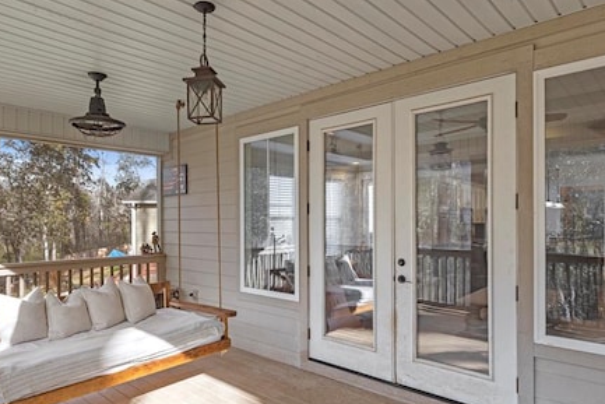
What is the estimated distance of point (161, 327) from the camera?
3445 mm

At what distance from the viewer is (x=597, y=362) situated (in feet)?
8.93

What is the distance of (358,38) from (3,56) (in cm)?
269

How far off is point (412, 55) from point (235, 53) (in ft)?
4.56

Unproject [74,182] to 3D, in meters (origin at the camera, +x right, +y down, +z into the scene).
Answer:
(-2.85, -0.25, 5.01)

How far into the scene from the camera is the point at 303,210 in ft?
14.0

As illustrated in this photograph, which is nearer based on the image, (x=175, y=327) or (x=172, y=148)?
(x=175, y=327)

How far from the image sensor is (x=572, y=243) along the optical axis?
2.86 meters

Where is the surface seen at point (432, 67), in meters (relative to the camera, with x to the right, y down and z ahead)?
(1.00, -1.06, 3.46)

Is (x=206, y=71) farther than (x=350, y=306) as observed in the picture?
No

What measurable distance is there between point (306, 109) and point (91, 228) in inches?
122

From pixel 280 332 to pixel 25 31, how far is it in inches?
137

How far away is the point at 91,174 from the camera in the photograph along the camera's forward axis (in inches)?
204

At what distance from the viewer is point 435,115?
137 inches

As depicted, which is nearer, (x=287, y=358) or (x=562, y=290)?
(x=562, y=290)

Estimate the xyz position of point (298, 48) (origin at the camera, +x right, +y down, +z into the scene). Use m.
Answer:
(-0.04, -1.15, 3.19)

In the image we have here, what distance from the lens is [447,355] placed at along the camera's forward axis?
3345mm

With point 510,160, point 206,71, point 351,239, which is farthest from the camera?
point 351,239

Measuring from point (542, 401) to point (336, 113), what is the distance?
2.71 m

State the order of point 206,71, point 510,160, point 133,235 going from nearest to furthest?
point 206,71 < point 510,160 < point 133,235

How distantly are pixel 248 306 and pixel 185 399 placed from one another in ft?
4.84

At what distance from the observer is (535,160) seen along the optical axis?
2.98 m

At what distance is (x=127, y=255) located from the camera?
5483 millimetres
